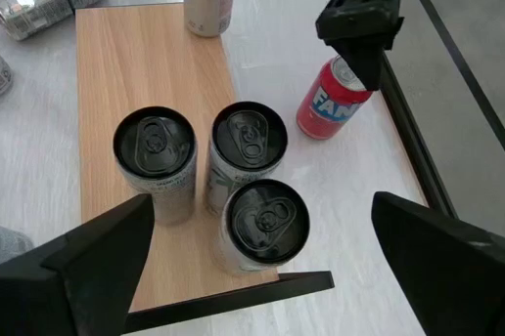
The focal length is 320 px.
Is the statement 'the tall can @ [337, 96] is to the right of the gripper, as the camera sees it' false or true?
true
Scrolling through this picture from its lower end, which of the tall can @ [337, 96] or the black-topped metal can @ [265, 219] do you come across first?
the black-topped metal can
